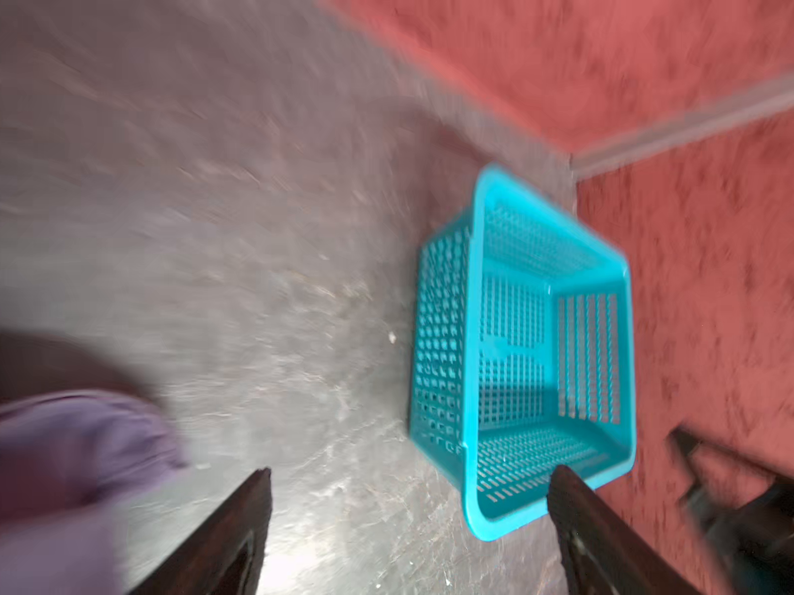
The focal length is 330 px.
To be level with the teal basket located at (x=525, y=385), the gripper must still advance 30.2 cm.
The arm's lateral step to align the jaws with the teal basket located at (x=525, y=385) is 16.0 cm right.
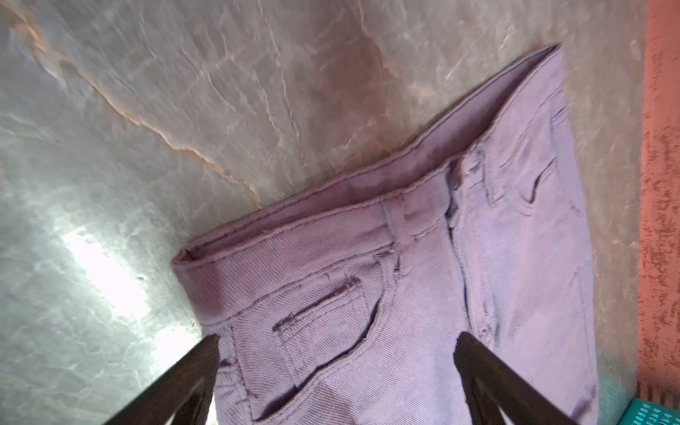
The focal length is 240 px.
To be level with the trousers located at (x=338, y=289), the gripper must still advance 4.8 cm.
